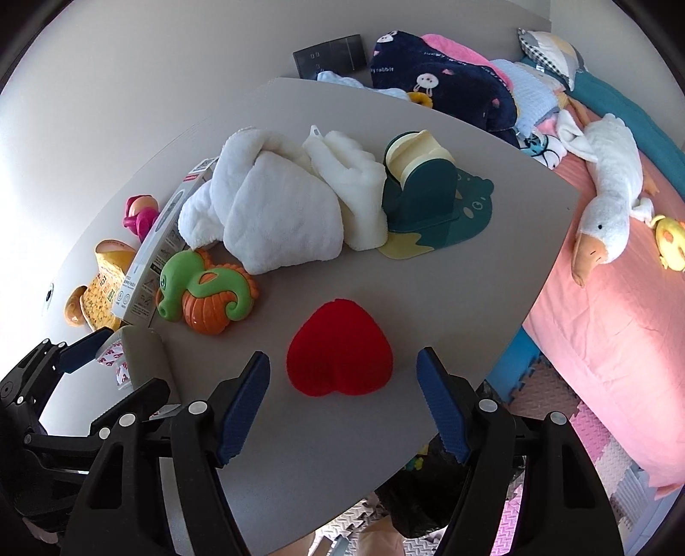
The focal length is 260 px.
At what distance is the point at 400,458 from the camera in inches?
4.10

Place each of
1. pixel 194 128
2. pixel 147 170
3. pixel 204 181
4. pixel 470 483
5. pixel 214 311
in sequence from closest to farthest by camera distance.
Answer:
pixel 470 483 < pixel 214 311 < pixel 204 181 < pixel 147 170 < pixel 194 128

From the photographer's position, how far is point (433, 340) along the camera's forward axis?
12.7 cm

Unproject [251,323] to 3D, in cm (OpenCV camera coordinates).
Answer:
(-5.3, 2.1, 14.8)

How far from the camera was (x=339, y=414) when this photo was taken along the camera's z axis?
11.9 cm

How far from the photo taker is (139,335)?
0.412ft

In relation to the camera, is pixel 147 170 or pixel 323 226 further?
pixel 147 170

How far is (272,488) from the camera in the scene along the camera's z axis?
10.4cm

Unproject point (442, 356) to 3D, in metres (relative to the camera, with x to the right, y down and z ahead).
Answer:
(0.051, 0.035, 0.123)

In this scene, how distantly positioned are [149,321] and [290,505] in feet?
0.527

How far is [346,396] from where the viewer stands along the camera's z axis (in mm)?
122

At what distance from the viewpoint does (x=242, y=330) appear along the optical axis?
147 mm

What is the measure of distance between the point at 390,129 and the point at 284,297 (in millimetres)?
183

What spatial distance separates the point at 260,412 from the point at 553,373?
1021 millimetres

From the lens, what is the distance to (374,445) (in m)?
0.109

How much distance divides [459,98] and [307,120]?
0.863 feet

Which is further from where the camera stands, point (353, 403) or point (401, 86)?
point (401, 86)
